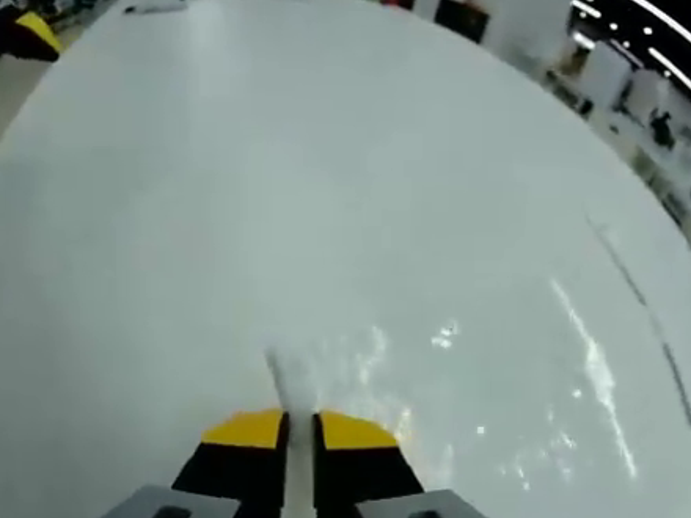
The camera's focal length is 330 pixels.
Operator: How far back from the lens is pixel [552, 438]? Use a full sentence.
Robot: The scene depth at pixel [552, 438] is 14.3 centimetres.
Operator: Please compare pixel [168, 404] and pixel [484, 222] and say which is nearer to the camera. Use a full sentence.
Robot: Of pixel [168, 404] and pixel [484, 222], nearest the camera position is pixel [168, 404].
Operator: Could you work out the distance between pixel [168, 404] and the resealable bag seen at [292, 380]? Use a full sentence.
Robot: The vector from pixel [168, 404] to the resealable bag seen at [292, 380] has a length of 5.4 centimetres.
